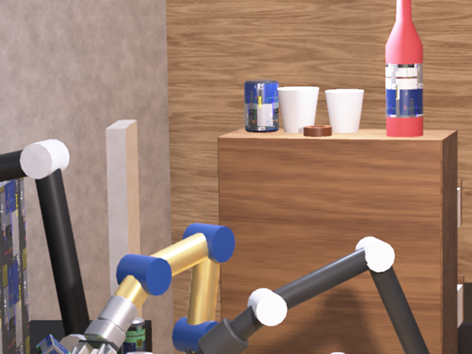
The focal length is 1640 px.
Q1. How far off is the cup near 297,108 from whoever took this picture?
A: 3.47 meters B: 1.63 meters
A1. A

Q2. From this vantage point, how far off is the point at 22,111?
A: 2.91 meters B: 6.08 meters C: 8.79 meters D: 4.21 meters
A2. B

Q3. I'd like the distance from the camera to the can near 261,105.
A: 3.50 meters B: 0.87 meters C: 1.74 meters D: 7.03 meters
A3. A

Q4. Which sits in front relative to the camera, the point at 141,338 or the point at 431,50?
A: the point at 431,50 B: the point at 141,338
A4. B

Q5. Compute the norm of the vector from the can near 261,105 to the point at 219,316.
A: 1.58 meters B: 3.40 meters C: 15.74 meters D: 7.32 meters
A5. B

